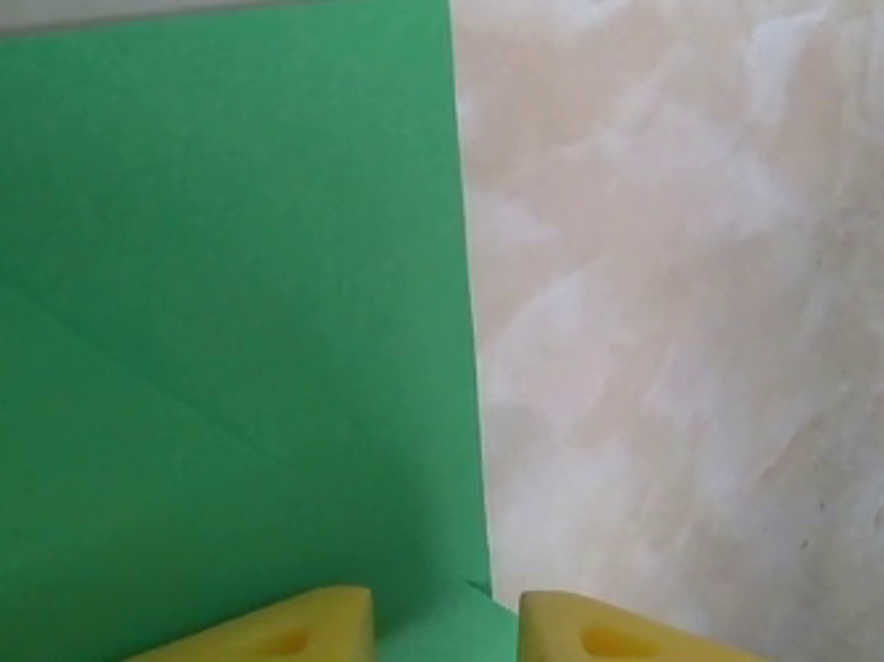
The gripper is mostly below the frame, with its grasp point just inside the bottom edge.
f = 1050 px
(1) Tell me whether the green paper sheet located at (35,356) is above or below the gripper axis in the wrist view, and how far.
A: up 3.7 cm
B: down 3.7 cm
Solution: A
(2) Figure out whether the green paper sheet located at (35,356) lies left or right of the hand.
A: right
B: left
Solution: B
